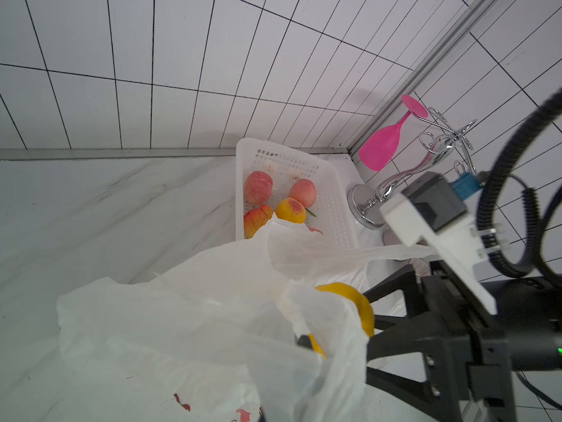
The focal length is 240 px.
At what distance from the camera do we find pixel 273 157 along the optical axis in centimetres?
53.9

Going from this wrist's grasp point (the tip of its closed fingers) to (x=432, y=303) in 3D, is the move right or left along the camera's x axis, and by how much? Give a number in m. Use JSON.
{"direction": "right", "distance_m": 0.107}

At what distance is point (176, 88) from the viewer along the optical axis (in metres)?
0.440

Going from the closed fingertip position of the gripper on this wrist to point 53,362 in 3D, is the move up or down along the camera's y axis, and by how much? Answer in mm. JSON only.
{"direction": "down", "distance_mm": 123}

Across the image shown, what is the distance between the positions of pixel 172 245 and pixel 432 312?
40.1 centimetres

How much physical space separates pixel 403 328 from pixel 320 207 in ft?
1.403

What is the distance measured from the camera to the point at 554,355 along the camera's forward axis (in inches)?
5.59

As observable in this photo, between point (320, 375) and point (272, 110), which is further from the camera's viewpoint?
point (272, 110)

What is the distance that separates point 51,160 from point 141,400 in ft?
1.240

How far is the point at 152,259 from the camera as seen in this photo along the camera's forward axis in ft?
1.324

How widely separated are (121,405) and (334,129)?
0.754 m

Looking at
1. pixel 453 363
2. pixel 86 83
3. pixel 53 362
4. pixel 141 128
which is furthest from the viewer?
pixel 141 128

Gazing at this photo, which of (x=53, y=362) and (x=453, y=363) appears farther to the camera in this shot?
(x=53, y=362)

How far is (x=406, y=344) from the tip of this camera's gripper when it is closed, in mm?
101

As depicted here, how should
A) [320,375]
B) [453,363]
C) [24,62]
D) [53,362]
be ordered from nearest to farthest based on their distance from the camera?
[320,375] < [453,363] < [53,362] < [24,62]

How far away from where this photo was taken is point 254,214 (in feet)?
1.526

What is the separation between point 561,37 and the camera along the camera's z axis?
456 mm

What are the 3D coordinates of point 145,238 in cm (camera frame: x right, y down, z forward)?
(-23.1, 4.5, 41.3)

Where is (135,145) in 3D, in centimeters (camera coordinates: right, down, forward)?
(-29.9, -12.7, 50.1)

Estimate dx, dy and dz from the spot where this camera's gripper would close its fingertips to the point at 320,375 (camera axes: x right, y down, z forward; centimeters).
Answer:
(1.2, 0.9, -0.4)

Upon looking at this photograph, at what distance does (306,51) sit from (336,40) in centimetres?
6.8

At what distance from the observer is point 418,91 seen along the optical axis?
0.690 m

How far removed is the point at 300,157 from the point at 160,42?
0.325 meters

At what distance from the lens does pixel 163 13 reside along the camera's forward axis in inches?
13.55

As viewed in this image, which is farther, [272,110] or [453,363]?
[272,110]

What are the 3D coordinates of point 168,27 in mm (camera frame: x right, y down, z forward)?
(-166, -256, 361)

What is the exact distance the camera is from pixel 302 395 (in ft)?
0.236
